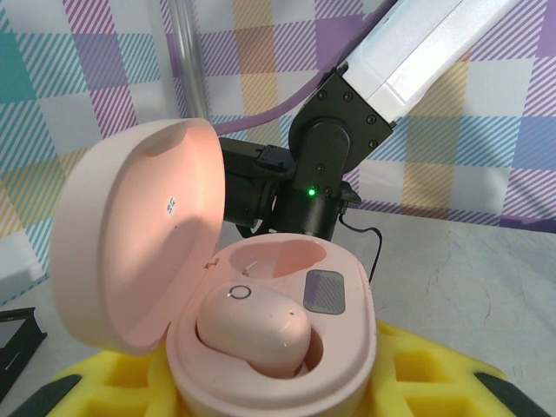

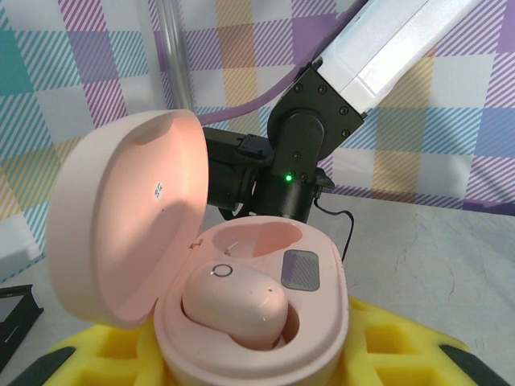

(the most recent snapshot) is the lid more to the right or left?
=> left
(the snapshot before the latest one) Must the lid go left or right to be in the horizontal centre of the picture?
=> right
